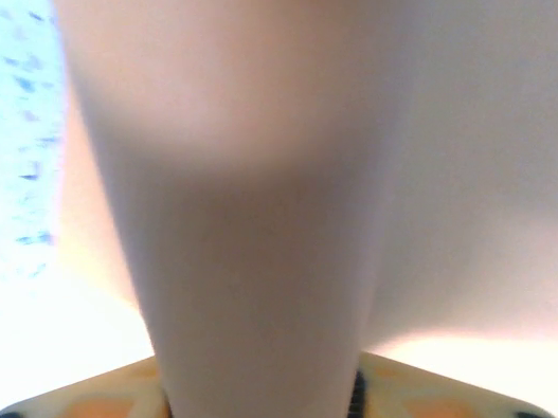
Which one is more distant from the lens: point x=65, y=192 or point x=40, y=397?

point x=65, y=192

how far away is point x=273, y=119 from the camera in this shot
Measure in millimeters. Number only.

66

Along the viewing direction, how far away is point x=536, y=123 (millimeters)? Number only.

80

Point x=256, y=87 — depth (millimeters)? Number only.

65

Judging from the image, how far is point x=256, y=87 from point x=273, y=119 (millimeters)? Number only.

6

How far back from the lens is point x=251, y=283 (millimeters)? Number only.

69

